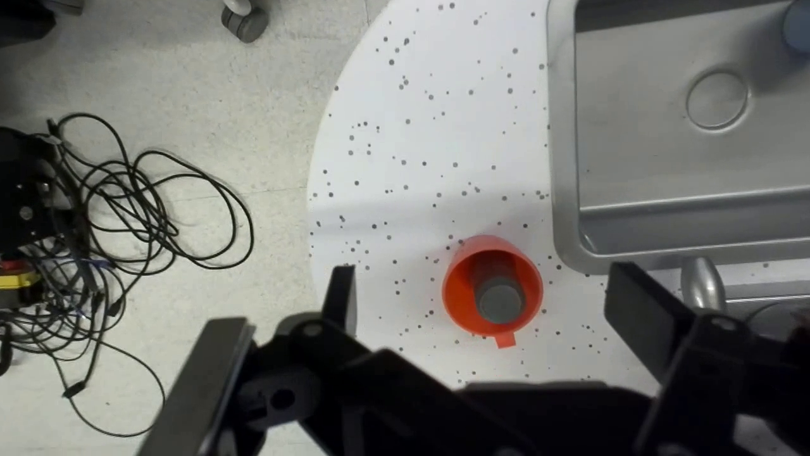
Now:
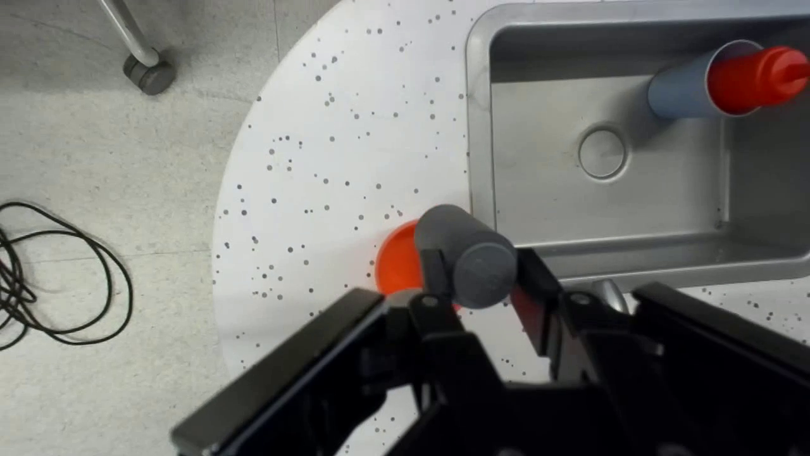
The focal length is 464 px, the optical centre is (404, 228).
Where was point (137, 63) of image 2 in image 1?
[232, 14]
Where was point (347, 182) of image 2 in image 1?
[424, 163]
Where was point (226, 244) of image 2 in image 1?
[318, 223]
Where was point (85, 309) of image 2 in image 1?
[216, 239]
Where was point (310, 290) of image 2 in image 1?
[394, 261]
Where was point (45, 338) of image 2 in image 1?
[189, 263]
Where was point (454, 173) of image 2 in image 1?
[533, 147]
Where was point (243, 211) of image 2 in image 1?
[330, 194]
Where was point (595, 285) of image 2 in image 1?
[687, 261]
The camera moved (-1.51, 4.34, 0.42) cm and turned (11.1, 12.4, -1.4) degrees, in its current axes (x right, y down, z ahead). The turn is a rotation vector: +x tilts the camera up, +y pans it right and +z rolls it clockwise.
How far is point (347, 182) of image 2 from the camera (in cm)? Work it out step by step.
Match in image 1: (424, 163)
Lens distortion: small
Corrected for the turn = (424, 163) rotated by (-11.1, -12.4, 1.4) degrees = (323, 253)
Disparity in y = 253 - 182 = 71 px
Pixels from centre = 253 - 228 = 25 px
Depth = (focal length * move down - pixels from centre * move ahead) / disparity = (464 * 4.34 - 25 * 0.42) / 71 = (2013.76 - 10.5) / 71 = 2003.26 / 71 = 28.2 cm
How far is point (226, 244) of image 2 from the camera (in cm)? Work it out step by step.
Match in image 1: (318, 223)
Lens distortion: small
Corrected for the turn = (318, 223) rotated by (-11.1, -12.4, 1.4) degrees = (204, 313)
Disparity in y = 313 - 244 = 69 px
Pixels from centre = 313 - 228 = 85 px
Depth = (focal length * move down - pixels from centre * move ahead) / disparity = (464 * 4.34 - 85 * 0.42) / 69 = (2013.76 - 35.7) / 69 = 1978.06 / 69 = 28.7 cm
